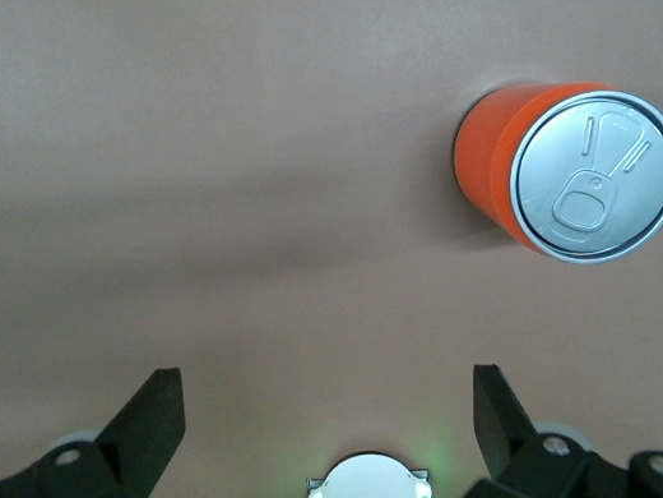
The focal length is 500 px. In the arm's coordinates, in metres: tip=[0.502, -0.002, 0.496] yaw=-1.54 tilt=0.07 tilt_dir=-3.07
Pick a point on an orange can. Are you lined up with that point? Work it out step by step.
Orange can: at (571, 165)
Where the gripper would land: (348, 167)
Error right in the image ≈ 0.212 m
Error up in the image ≈ 0.026 m
Image right, in the arm's axes = (cos(yaw), sin(yaw)) = (cos(-1.54), sin(-1.54)) = (0.031, -1.000)
Image up, in the arm's axes = (-sin(yaw), cos(yaw)) = (1.000, 0.031)
Move = error right × image right + error up × image up = 0.212 × (0.031, -1.000) + 0.026 × (1.000, 0.031) = (0.033, -0.211) m
Target = tip + move = (0.502, -0.002) + (0.033, -0.211) = (0.535, -0.213) m
Length of the move = √(0.033² + (-0.211)²) = 0.214 m
Lined up (within 0.02 m)? 0.214 ≥ 0.02, so no
